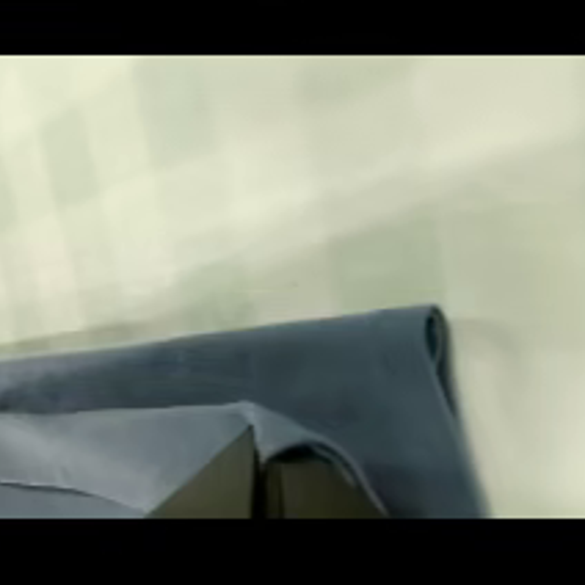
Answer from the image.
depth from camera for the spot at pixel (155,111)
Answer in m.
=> ~0.249m
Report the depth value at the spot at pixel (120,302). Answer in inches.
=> ~11.5in
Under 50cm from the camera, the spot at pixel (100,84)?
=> Yes
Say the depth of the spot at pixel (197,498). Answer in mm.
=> ~136mm
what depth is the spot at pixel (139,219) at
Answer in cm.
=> ~27.0cm
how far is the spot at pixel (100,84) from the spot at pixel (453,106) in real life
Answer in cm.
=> ~16.2cm
